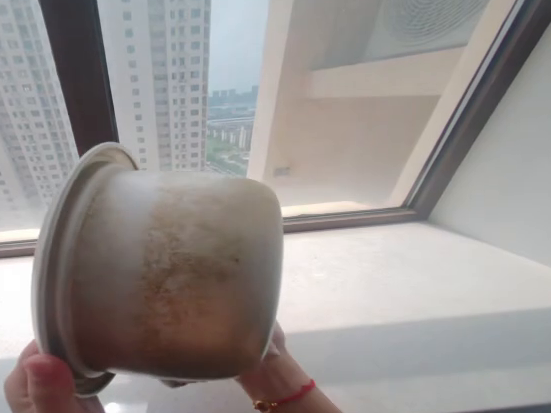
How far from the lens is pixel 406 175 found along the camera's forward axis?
99.3cm

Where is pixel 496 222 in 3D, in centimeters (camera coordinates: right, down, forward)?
(40.0, 6.0, 83.1)

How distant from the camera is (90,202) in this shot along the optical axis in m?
0.15

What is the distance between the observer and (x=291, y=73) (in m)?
1.44

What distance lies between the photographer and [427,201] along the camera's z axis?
0.90 m

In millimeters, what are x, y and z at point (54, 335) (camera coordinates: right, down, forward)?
(-102, 81, 114)

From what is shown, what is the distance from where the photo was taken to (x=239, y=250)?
0.15 metres

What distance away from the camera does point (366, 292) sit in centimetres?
57.2

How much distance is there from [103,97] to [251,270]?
0.52m

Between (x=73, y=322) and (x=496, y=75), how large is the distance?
2.815 ft

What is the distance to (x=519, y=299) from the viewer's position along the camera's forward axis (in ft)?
2.08

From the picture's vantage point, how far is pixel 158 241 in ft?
0.46

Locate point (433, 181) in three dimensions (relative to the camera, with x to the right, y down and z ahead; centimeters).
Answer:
(30.9, -5.5, 88.6)

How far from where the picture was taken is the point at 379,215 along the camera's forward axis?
2.945 ft
